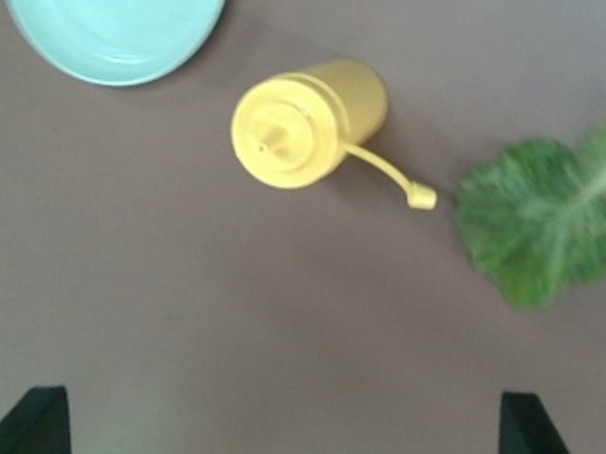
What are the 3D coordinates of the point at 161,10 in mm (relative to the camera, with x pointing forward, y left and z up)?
(572, 112, 172)

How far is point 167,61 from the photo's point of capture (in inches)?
22.50

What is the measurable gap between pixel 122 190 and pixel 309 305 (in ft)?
0.614

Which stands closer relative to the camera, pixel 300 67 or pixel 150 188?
pixel 300 67

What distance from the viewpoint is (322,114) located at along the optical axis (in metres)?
0.388

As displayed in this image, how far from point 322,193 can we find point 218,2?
0.549 feet

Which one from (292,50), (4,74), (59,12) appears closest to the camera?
(292,50)

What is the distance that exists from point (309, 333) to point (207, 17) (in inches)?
10.46

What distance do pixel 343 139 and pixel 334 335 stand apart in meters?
0.235

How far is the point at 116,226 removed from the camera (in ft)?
2.108

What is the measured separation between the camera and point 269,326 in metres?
0.621

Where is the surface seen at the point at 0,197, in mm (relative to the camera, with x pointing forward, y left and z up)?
(672, 271, 28)

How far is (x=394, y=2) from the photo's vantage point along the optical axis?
0.522m

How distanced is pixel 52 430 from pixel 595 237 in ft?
1.443

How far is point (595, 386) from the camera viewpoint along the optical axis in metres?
0.552

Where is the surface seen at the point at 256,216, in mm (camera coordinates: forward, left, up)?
(600, 37, 9)

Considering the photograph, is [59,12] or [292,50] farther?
[59,12]

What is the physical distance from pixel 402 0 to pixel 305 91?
180mm

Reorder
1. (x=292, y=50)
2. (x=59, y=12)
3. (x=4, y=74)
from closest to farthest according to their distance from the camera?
(x=292, y=50) < (x=59, y=12) < (x=4, y=74)

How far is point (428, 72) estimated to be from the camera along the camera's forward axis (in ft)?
1.734

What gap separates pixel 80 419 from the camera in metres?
0.706

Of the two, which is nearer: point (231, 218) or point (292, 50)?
point (292, 50)

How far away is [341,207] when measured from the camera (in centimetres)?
57.6
